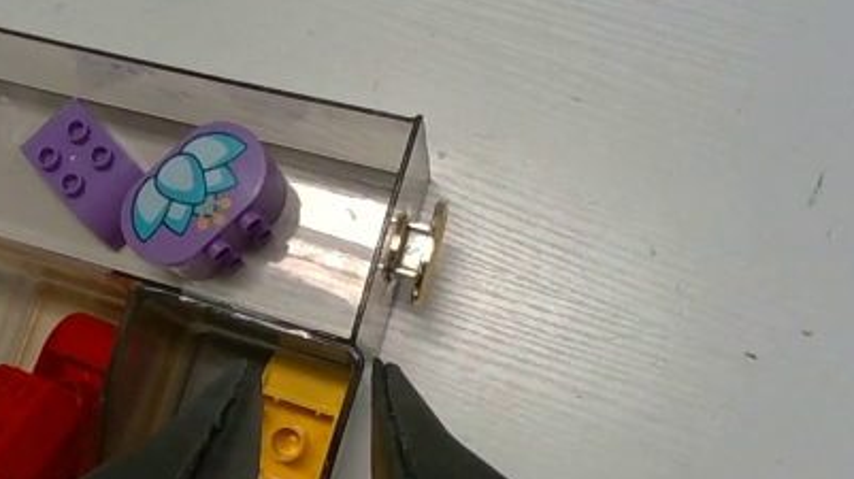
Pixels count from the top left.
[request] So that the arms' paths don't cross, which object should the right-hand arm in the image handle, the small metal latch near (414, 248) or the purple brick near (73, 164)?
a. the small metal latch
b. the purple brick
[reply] a
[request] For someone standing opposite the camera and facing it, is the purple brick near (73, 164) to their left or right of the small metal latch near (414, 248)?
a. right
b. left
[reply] a
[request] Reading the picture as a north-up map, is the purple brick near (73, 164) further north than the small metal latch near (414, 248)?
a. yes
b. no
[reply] a
